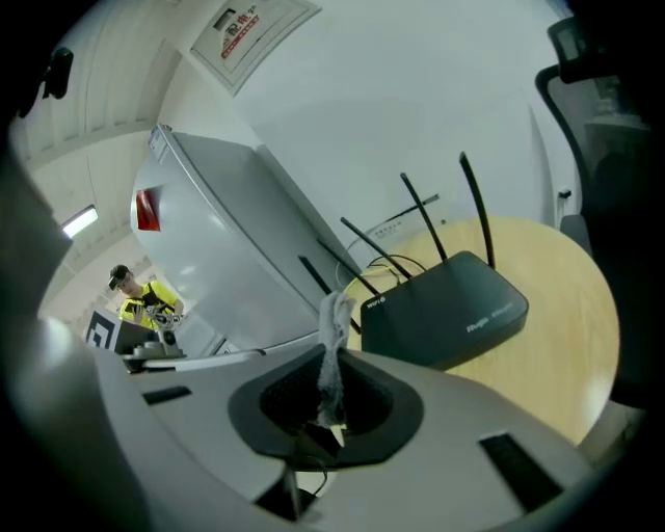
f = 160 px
- Give me the direct distance from the small pale grey cloth at (333, 342) to point (241, 257).
Options: 15.0 inches | 7.9 inches | 2.2 inches | 4.2 inches
- 15.0 inches
- Please estimate how far point (457, 312) lies from point (242, 264).
Options: 180.4 inches | 85.0 inches | 18.9 inches | 40.1 inches
- 18.9 inches
- closer one? the small pale grey cloth at (333, 342) / point (241, 257)
Options: point (241, 257) | the small pale grey cloth at (333, 342)
- the small pale grey cloth at (333, 342)
- How far does the camera sit from point (261, 277)?
Options: 10.8 inches | 24.4 inches | 7.1 inches | 16.2 inches
- 16.2 inches
- Range to point (262, 223)?
Options: 12.9 inches | 8.7 inches | 19.4 inches | 5.8 inches
- 19.4 inches
- What's the distance to point (457, 312) from the camera position?
Options: 7.2 inches | 4.3 inches
- 7.2 inches
- what is distance of point (307, 311) to the camera
Options: 3.8 inches | 8.3 inches | 18.0 inches
- 18.0 inches
- Give the depth of point (242, 264) relative to the camera.
Options: 23.5 inches | 15.6 inches | 35.3 inches | 10.4 inches
- 15.6 inches
